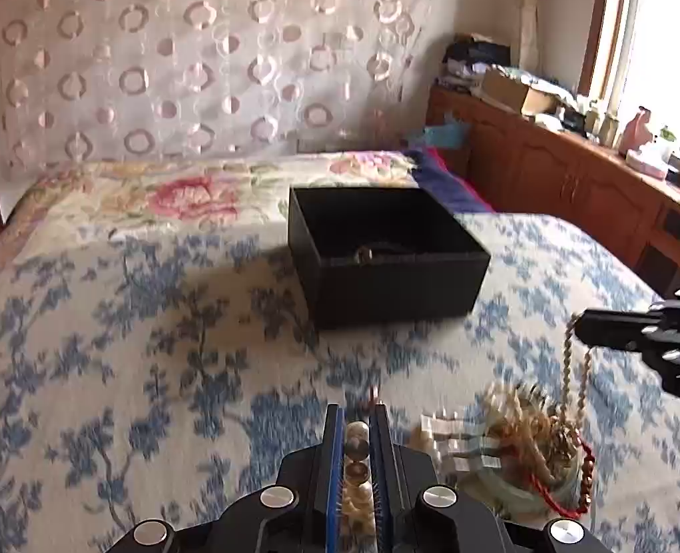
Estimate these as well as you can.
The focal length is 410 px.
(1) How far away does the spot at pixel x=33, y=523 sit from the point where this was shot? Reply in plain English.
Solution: Looks like 0.5 feet.
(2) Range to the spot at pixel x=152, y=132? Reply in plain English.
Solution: The depth is 6.0 feet.
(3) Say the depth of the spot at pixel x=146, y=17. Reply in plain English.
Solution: 4.9 feet.
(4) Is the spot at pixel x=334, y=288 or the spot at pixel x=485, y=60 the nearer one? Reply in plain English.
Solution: The spot at pixel x=334, y=288 is nearer the lens.
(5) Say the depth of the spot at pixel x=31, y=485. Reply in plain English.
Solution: The depth is 0.5 feet.
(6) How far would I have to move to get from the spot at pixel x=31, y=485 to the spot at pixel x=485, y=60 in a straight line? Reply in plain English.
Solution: It's about 7.8 feet.
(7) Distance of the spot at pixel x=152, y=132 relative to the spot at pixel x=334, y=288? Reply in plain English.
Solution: Approximately 6.5 feet.
